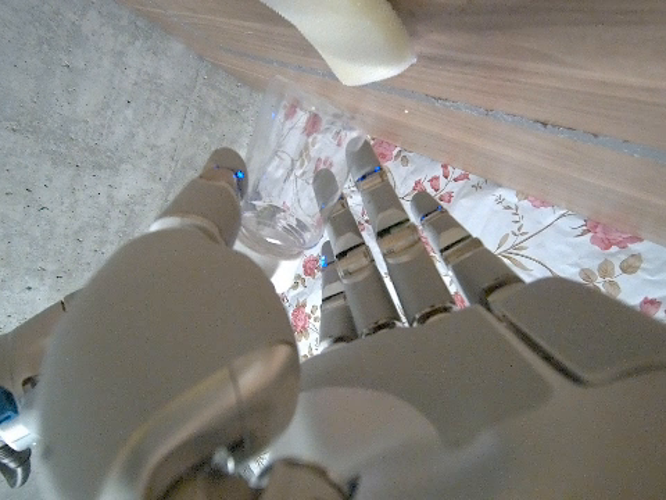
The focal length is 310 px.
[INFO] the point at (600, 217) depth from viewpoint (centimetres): 38.6
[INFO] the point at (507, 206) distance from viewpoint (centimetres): 48.3
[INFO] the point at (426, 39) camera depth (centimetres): 19.3
